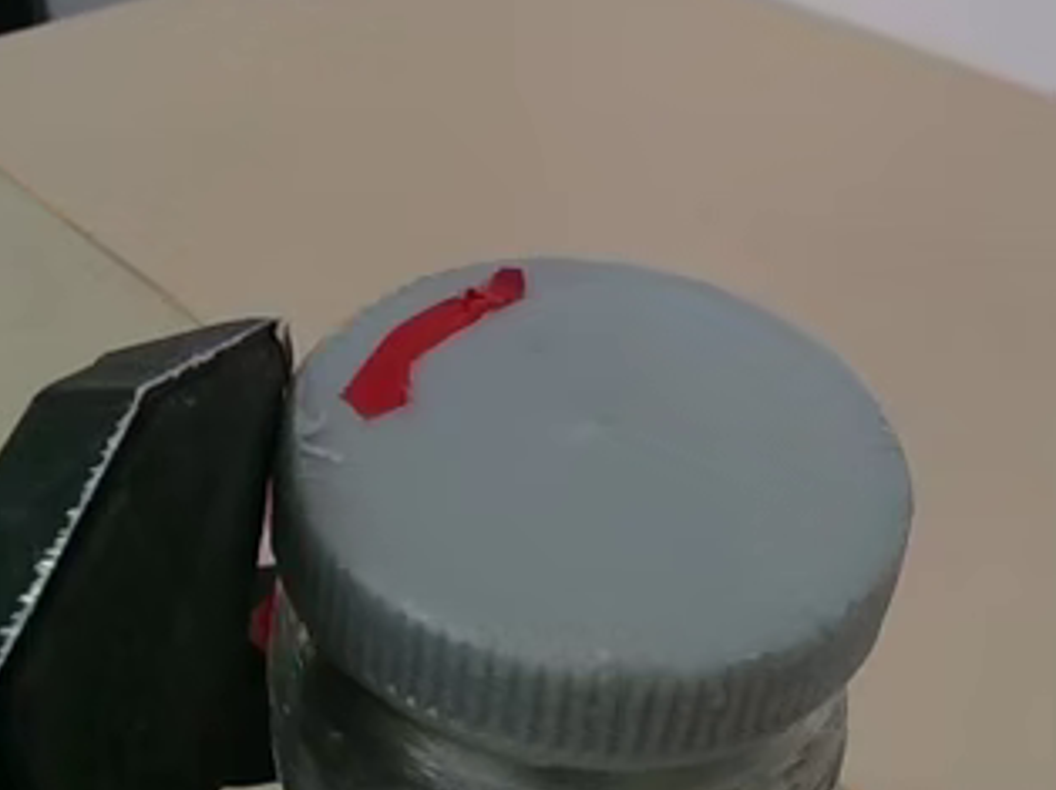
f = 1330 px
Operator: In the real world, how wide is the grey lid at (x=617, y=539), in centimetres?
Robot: 4
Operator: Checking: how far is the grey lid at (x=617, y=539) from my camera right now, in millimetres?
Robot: 76
